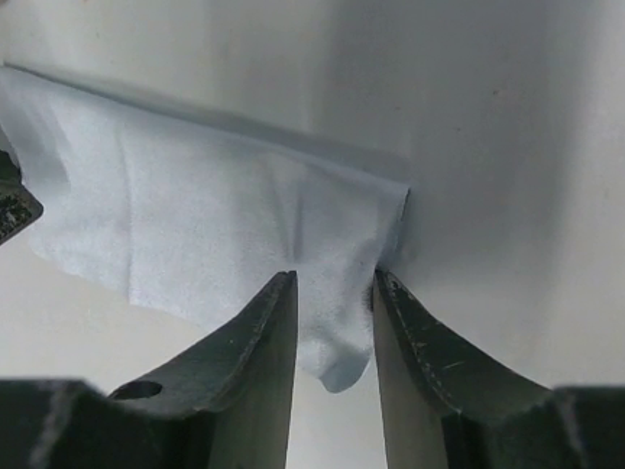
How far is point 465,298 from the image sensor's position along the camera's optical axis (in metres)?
0.14

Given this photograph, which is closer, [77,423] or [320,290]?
[77,423]

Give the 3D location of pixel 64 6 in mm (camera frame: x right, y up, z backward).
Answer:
(-71, 65, -162)

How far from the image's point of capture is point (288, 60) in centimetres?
13.8

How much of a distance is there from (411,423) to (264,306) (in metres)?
0.05

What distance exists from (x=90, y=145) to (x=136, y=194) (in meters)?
0.02

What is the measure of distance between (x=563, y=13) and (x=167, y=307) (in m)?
0.14

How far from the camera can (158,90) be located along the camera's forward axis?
0.522 ft

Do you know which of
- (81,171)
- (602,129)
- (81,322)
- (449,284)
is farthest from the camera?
(81,322)

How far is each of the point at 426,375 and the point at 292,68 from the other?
8.6 centimetres

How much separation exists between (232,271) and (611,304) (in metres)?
0.10

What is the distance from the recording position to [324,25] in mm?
130

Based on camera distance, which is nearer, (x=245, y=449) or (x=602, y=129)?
(x=245, y=449)

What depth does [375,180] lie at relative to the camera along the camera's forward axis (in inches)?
5.51

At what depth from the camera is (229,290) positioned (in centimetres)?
17.5

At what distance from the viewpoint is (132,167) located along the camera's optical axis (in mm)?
173

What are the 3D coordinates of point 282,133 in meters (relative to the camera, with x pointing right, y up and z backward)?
(-0.008, 0.026, -0.147)

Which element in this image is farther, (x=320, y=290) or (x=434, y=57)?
(x=320, y=290)

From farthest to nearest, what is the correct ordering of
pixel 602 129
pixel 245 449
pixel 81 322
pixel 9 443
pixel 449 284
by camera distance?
pixel 81 322, pixel 449 284, pixel 602 129, pixel 245 449, pixel 9 443

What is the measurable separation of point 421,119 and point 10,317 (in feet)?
0.63

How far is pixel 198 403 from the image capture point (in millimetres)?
71

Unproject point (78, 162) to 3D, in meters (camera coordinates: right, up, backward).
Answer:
(-0.074, 0.023, -0.183)

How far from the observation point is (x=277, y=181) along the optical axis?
15.2 cm
